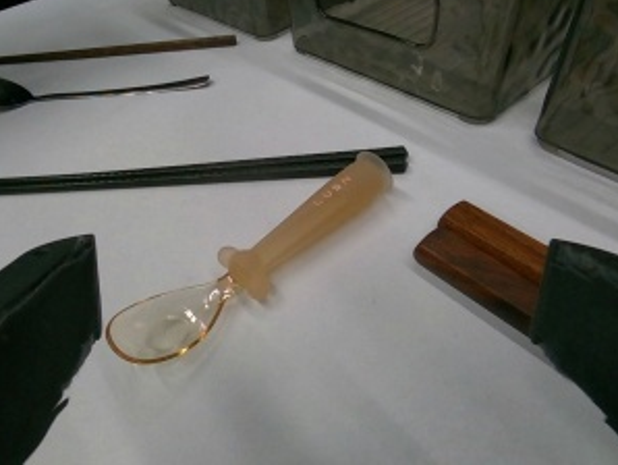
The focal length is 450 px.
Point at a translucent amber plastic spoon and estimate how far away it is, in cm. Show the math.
Position in the image: (154, 331)
Edges: (118, 354), (390, 175)
Apparent size = sqrt((390 - 118)^2 + (354 - 175)^2) = 326 px
True size ≈ 12.8 cm
Depth = focal length * true size / apparent size = 450 * 12.8 / 326 = 17.7 cm
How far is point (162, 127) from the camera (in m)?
0.267
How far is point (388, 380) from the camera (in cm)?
14.2
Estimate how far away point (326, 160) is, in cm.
21.5
